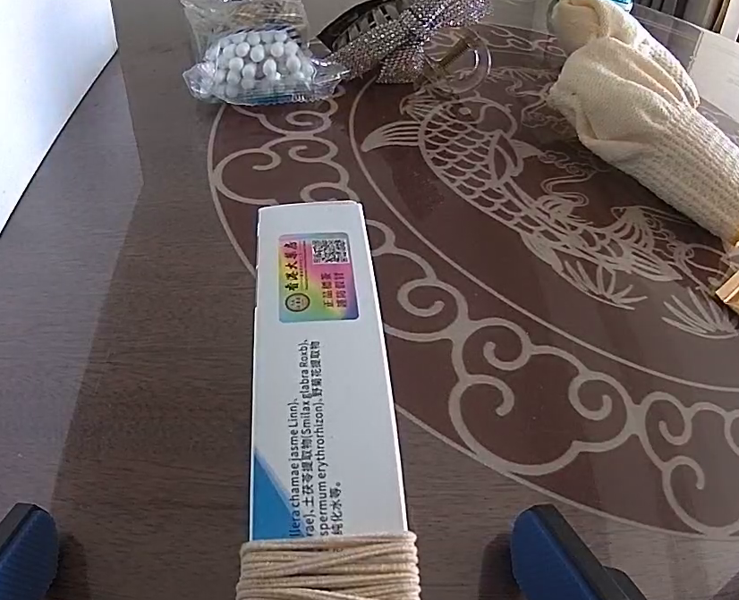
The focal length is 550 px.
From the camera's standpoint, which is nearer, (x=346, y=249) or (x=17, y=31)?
(x=346, y=249)

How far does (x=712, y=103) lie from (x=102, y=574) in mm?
433

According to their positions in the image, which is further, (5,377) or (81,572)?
(5,377)

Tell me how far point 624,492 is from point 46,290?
0.566 feet

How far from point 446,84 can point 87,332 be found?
20.3 centimetres

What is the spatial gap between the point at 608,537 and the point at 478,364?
0.188ft

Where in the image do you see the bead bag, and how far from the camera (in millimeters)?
[253, 62], 201 millimeters

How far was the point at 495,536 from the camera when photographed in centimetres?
11.5

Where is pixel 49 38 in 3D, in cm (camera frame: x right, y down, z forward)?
(-13.0, -11.7, 18.7)

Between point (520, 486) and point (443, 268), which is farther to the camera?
point (443, 268)

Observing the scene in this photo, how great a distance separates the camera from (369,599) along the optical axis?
0.234 ft

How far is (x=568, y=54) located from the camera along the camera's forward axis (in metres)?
0.283

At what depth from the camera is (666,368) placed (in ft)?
0.503

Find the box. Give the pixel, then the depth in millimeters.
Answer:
(325, 451), 88 millimeters

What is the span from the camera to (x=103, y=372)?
0.129m

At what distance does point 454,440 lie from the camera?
0.129 metres

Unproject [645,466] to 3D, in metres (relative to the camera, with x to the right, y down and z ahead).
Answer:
(0.076, 0.042, 0.130)

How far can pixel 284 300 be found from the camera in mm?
108

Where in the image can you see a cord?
[327, 580]

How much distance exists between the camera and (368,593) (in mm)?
72
